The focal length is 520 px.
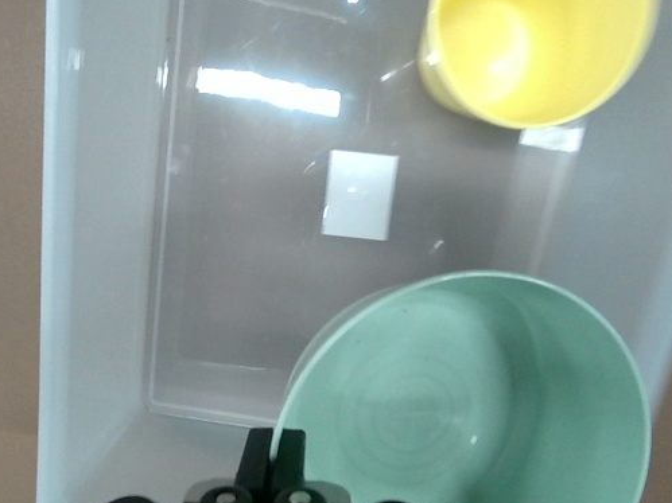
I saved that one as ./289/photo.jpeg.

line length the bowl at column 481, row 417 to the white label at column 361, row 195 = 5.3 inches
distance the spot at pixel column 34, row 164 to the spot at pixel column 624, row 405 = 11.6 inches
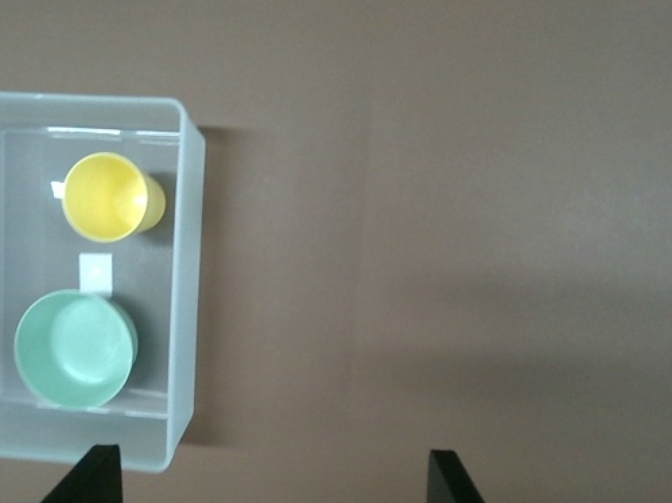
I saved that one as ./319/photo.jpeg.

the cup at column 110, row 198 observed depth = 20.5 inches
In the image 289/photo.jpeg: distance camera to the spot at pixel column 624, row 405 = 6.2 inches
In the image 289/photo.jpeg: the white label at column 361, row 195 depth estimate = 11.3 inches
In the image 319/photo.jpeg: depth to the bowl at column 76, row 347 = 21.2 inches
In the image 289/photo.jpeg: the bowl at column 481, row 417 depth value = 7.7 inches
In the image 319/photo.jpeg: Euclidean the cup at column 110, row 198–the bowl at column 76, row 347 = 6.5 inches
